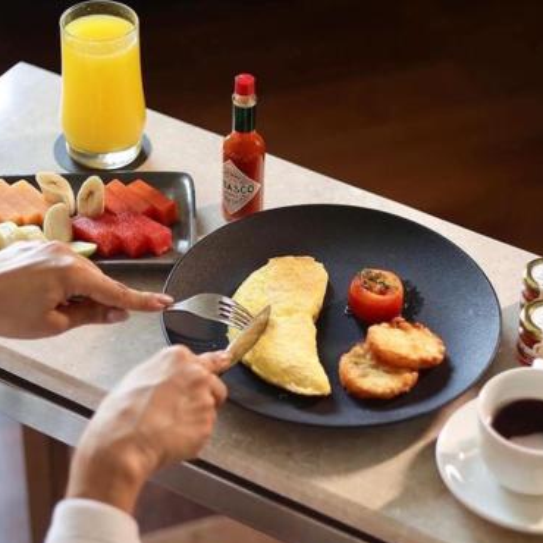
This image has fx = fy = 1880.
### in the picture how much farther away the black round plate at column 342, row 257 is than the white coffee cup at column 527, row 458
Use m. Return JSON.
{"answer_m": 0.26}

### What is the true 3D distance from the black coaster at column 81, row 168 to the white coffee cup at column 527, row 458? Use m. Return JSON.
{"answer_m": 0.59}

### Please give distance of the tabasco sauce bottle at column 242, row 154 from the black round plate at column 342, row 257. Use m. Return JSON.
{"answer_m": 0.12}

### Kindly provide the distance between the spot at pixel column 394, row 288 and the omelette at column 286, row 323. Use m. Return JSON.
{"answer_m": 0.10}

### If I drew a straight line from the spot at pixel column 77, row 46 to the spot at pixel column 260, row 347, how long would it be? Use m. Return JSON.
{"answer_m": 0.38}

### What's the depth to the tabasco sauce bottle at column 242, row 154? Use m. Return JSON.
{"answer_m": 1.64}

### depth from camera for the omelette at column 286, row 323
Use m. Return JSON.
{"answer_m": 1.55}

